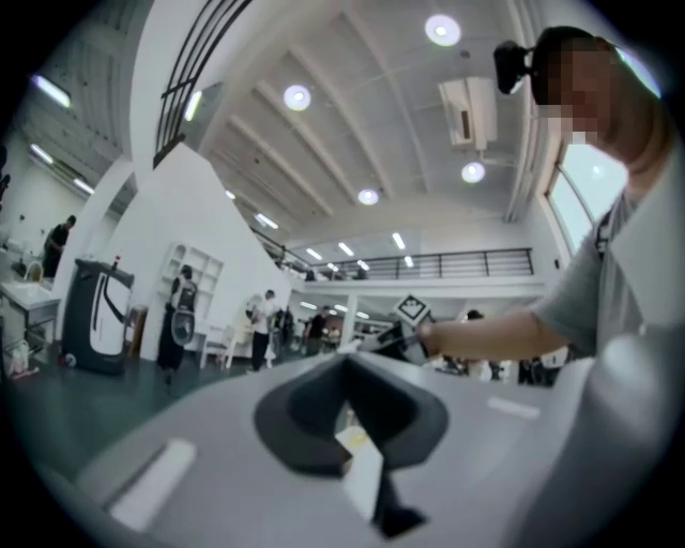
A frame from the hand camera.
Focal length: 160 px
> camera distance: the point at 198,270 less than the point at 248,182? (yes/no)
Yes.
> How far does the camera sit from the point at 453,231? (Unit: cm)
426
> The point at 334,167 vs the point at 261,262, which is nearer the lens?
point at 261,262
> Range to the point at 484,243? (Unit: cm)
366
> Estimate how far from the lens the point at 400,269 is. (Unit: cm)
496
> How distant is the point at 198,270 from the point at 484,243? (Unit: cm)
668
